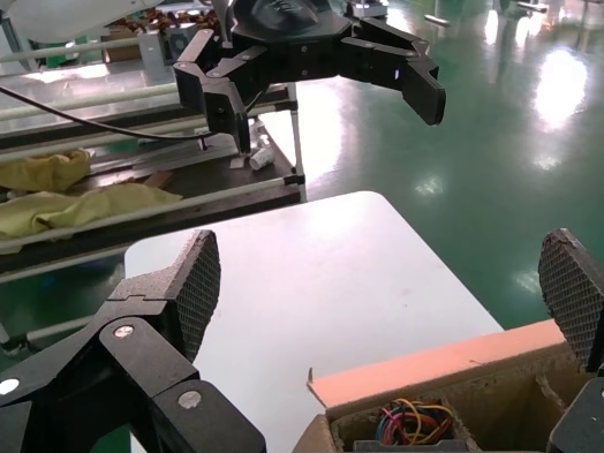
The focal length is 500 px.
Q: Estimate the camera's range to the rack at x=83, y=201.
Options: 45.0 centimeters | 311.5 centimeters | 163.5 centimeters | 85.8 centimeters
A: 163.5 centimeters
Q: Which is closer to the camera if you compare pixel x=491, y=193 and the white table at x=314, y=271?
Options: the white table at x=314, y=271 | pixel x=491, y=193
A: the white table at x=314, y=271
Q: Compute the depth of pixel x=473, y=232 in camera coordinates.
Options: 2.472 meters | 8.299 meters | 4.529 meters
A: 2.472 meters
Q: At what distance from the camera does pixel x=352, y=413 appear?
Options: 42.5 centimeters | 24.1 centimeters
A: 42.5 centimeters
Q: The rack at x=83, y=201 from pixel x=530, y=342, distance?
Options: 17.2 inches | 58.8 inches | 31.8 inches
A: 58.8 inches
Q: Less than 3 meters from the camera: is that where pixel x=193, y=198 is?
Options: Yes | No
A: Yes
